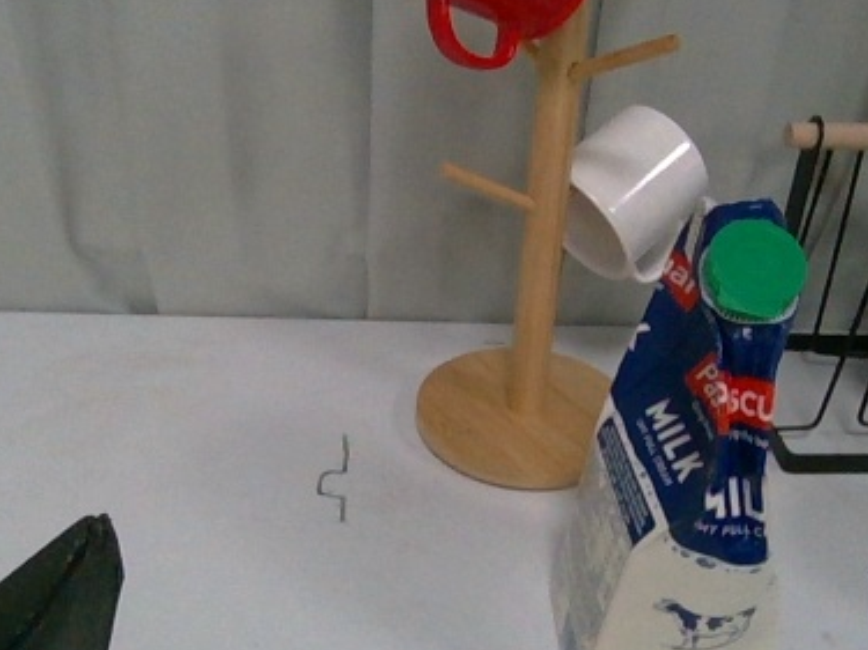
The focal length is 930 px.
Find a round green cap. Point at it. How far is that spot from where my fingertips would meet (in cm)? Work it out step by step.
Where the fingertips would meet: at (476, 525), depth ≈ 10.2 cm
Round green cap: at (753, 257), depth ≈ 28.3 cm
Forward = object depth - fingertip depth = 28.3 - 10.2 = 18.1 cm
Right of the fingertips ≈ 10.1 cm
Down from the fingertips ≈ -4.4 cm
Total distance = √(forward² + right² + down²) = √(18.1² + 10.1² + (-4.4)²) = 21.2 cm
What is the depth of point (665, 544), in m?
0.31
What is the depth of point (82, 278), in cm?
62.0
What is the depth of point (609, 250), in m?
0.50
